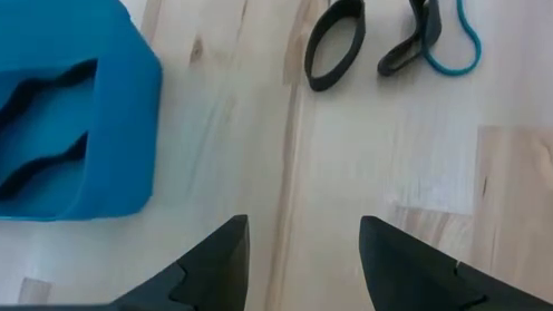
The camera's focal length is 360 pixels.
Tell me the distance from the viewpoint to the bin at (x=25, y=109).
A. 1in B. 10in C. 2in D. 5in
B
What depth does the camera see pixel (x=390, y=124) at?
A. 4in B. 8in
B
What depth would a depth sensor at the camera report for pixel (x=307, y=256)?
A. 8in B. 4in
A
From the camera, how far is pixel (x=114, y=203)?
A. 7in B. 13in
A
